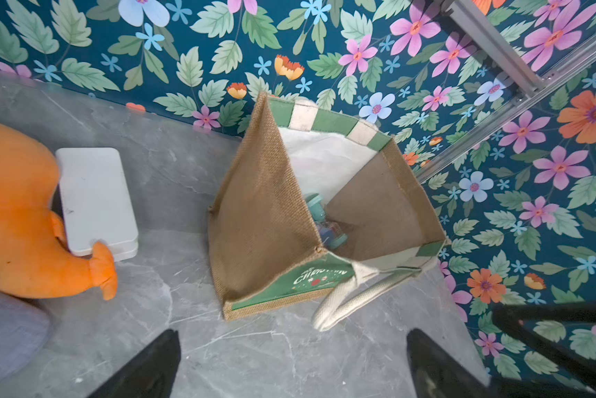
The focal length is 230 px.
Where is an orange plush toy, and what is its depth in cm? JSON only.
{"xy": [25, 264], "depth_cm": 22.9}
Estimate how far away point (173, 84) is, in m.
0.436
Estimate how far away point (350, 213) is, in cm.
46.9
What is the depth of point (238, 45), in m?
0.406
